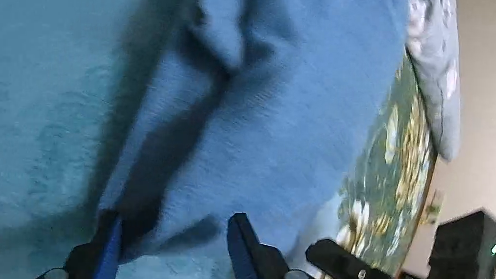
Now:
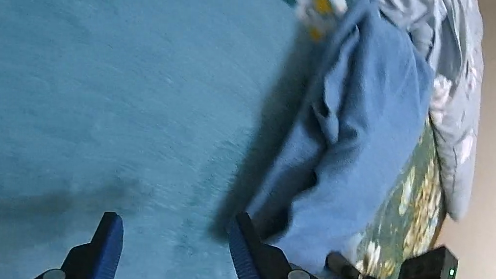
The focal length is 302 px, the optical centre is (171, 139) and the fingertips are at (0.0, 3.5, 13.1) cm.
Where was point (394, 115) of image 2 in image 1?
[350, 19]
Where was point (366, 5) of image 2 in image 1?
out of view
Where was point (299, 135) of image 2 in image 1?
[173, 66]
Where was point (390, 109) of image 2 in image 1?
[340, 8]
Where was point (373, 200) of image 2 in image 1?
[342, 151]
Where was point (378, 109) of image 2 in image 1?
[314, 8]
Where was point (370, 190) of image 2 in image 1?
[330, 138]
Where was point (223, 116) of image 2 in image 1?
[58, 56]
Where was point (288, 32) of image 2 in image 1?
out of view
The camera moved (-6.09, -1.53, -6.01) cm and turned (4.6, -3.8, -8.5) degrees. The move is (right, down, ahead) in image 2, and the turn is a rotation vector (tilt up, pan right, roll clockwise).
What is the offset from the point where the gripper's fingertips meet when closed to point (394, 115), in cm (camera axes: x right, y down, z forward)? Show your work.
In image 1: (350, 19)
Lens distortion: too large to triangulate
Estimated depth ≈ 19.3 cm
Right of the camera ≈ 17.9 cm
Down from the camera ≈ -1.9 cm
Offset = (right, down, depth) - fingertips = (17.9, -1.9, 19.3) - (0.0, 3.5, 13.1) = (17.9, -5.4, 6.2) cm
Is that point where the fingertips would close? no
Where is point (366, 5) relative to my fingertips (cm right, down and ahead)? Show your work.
In image 1: out of view, so can't triangulate
Estimated depth ≈ 18.4 cm
Right of the camera ≈ 15.3 cm
Down from the camera ≈ -10.6 cm
Offset = (right, down, depth) - fingertips = (15.3, -10.6, 18.4) - (0.0, 3.5, 13.1) = (15.3, -14.1, 5.3) cm
Is that point where the fingertips would close? no
